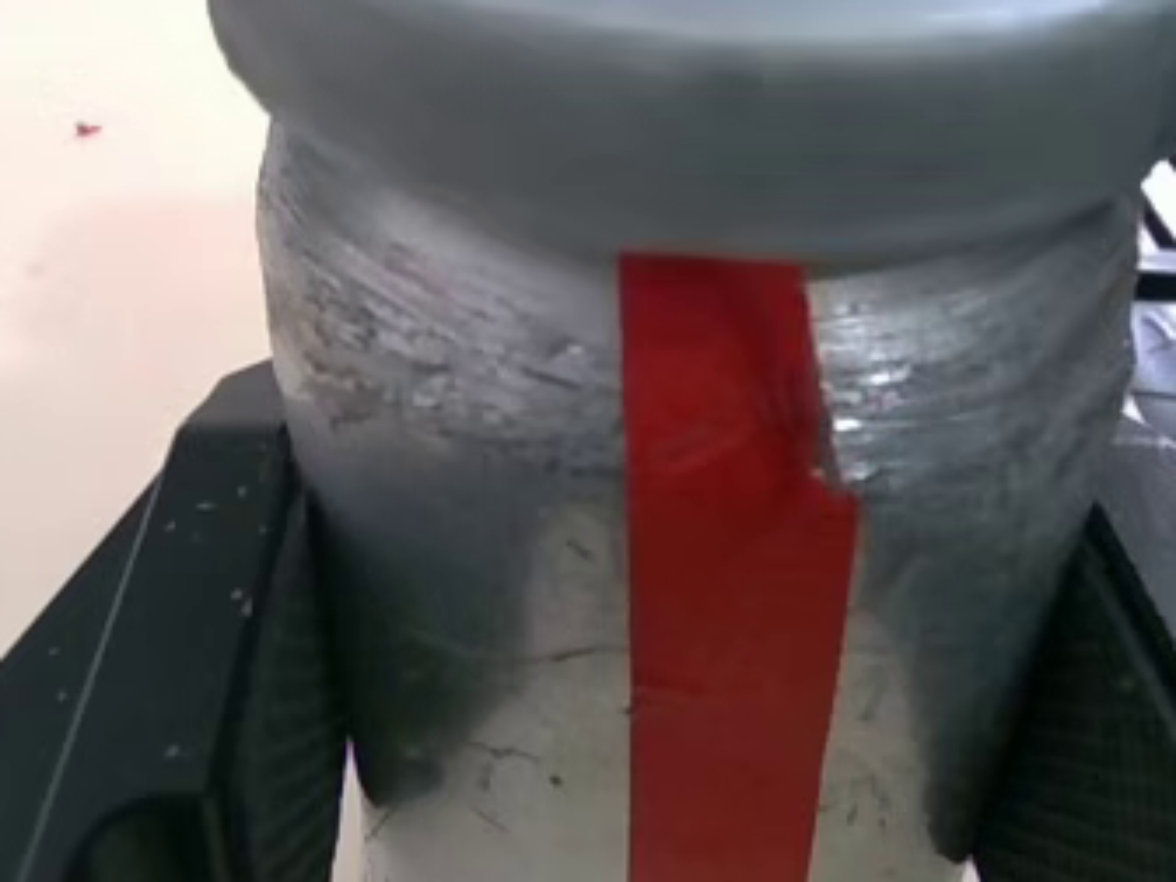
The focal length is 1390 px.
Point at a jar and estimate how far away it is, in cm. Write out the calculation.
Position in the image: (698, 817)
Endpoints: (288, 423), (1111, 423)
Apparent size = 1111 - 288 = 823 px
Real size ≈ 4.0 cm
Distance from the camera = focal length × real size / apparent size = 1390 × 4.0 / 823 = 6.8 cm
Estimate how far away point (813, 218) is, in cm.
5.4
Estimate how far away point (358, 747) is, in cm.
8.2
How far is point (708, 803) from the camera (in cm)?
6.8
